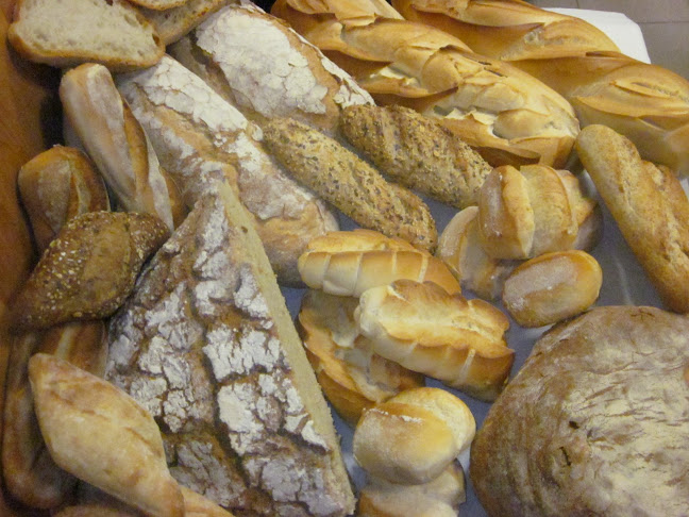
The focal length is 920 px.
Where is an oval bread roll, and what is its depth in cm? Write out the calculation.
Location: (368, 263)
Endpoints: (300, 259), (447, 267)
Size in the image = √((447 − 300)² + (267 − 259)²) = 147 px
Physical size ≈ 11.4 cm
Distance from the camera = focal length × physical size ÷ size in the image = 920 × 11.4 ÷ 147 = 71.3 cm
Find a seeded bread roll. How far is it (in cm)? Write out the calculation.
Location: (416, 152)
Endpoints: (342, 112), (480, 187)
Size in the image = √((480 − 342)² + (187 − 112)²) = 157 px
Physical size ≈ 13.7 cm
Distance from the camera = focal length × physical size ÷ size in the image = 920 × 13.7 ÷ 157 = 80.3 cm
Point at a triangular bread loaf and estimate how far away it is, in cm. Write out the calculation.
Location: (229, 372)
Endpoints: (174, 235), (286, 513)
Size in the image = √((286 − 174)² + (513 − 235)²) = 300 px
Physical size ≈ 22.0 cm
Distance from the camera = focal length × physical size ÷ size in the image = 920 × 22.0 ÷ 300 = 67.5 cm
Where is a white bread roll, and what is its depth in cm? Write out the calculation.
Location: (438, 335)
Endpoints: (359, 299), (510, 367)
Size in the image = √((510 − 359)² + (367 − 299)²) = 166 px
Physical size ≈ 12.6 cm
Distance from the camera = focal length × physical size ÷ size in the image = 920 × 12.6 ÷ 166 = 69.8 cm
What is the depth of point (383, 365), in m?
0.72
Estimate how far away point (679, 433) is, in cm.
62.5
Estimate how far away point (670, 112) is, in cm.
82.8
